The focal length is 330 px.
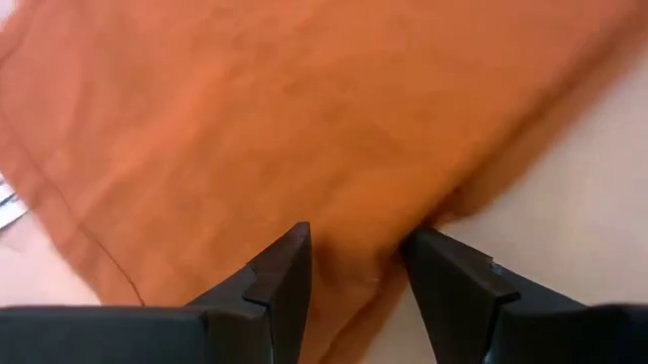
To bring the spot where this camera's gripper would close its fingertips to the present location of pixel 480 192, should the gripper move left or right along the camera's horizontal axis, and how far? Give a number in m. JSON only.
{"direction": "right", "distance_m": 0.036}

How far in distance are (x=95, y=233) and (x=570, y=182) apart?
0.537ft

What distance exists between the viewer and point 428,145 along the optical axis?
10.3 centimetres

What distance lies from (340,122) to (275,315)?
0.231 ft

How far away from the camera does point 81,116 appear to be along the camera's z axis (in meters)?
0.14

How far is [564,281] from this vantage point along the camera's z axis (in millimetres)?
89

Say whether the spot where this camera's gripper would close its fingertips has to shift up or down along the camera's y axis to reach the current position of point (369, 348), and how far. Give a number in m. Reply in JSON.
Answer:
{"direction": "down", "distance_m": 0.030}

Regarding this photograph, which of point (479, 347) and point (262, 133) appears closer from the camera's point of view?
point (479, 347)

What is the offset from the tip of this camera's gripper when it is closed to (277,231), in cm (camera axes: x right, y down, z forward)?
(-2.7, -0.3, 0.3)

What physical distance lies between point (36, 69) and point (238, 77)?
98 millimetres

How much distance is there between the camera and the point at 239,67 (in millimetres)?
126

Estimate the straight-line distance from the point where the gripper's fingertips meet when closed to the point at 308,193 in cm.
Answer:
2.3

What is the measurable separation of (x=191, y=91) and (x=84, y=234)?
0.229 ft

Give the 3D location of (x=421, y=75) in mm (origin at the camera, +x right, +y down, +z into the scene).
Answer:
(31, -36, 108)

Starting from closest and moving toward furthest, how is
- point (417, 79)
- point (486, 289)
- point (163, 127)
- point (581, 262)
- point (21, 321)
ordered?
point (21, 321), point (486, 289), point (581, 262), point (417, 79), point (163, 127)

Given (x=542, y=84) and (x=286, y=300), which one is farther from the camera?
(x=542, y=84)

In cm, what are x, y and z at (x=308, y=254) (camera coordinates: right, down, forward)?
(-0.5, 2.0, 9.3)

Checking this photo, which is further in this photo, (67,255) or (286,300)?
(67,255)

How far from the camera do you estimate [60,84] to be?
0.14 metres

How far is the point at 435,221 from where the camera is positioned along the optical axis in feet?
0.33

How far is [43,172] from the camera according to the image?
13.5 centimetres

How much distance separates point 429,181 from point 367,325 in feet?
0.16

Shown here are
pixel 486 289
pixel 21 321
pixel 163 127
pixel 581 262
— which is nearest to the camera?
pixel 21 321

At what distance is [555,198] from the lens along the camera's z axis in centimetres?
9.2

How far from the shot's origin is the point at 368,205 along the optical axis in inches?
4.10

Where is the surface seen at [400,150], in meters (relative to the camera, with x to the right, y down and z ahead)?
(0.024, -0.011, 0.106)
